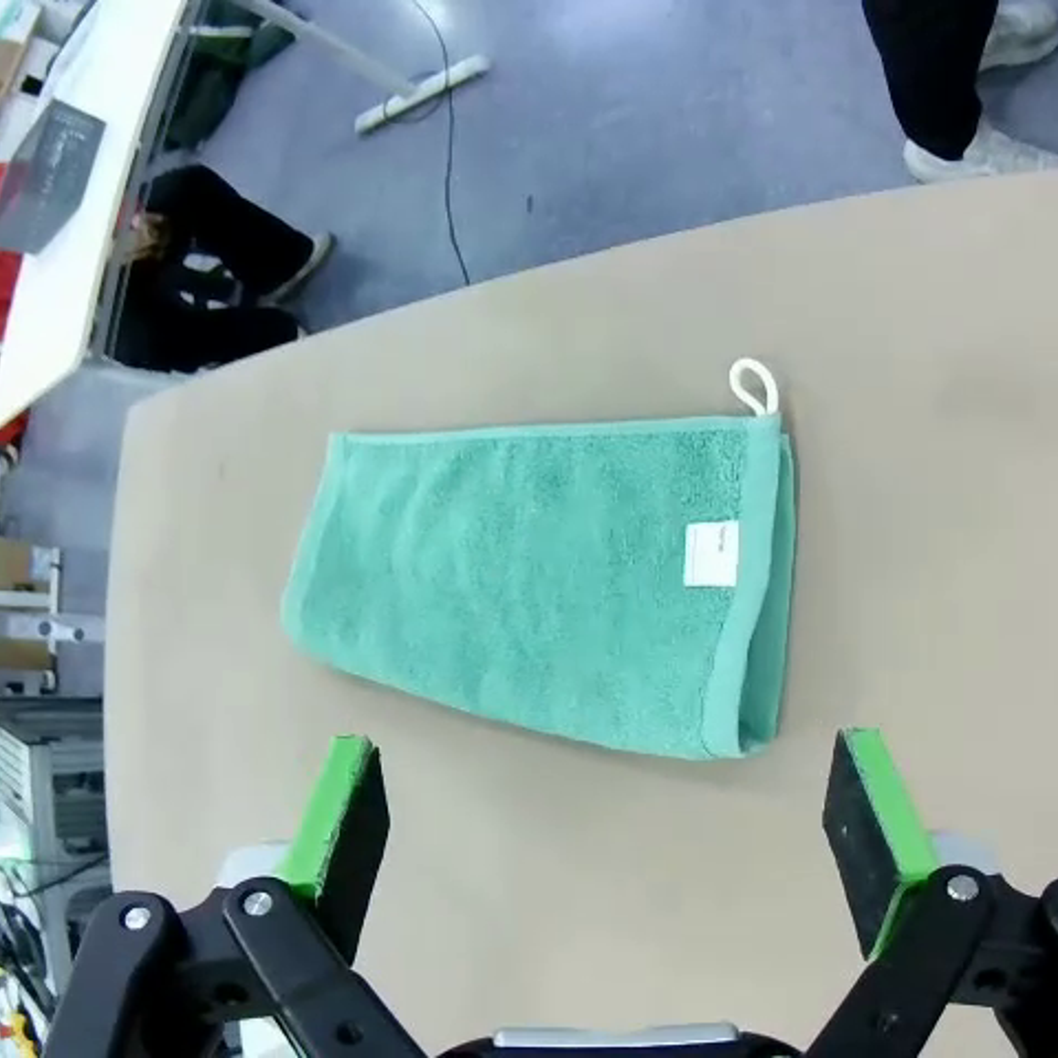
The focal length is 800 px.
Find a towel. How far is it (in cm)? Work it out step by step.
Pixel: (556, 578)
Edges: (529, 730), (547, 427)
Size in the image = √((547 − 529)² + (730 − 427)²) = 304 px
True size ≈ 17.3 cm
Distance from the camera = focal length × true size / size in the image = 800 × 17.3 / 304 = 45.5 cm
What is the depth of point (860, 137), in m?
1.270
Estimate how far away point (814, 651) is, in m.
0.362
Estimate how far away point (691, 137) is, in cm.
148.4
